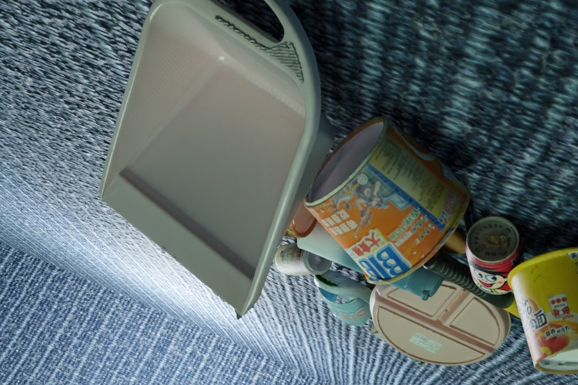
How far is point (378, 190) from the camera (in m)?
0.60
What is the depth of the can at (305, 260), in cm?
111.5
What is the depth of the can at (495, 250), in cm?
76.3
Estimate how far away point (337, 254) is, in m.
0.90
